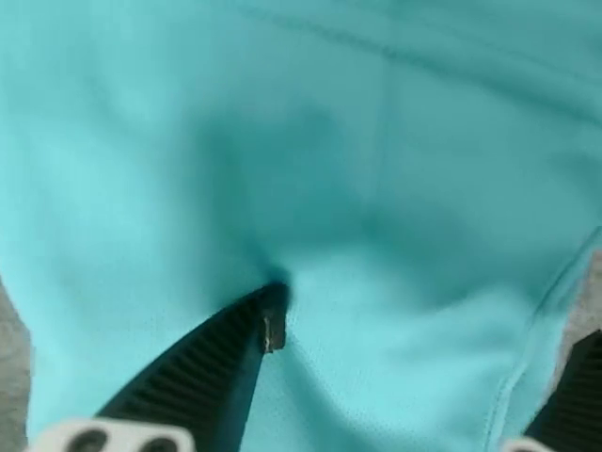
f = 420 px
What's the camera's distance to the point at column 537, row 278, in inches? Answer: 4.7
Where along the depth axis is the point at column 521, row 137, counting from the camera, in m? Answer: 0.108
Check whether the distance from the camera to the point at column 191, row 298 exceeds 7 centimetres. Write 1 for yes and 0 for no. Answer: 1
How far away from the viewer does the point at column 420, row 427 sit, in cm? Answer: 14.3
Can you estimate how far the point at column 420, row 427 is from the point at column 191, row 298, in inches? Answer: 3.4
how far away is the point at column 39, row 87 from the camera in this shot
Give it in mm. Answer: 99
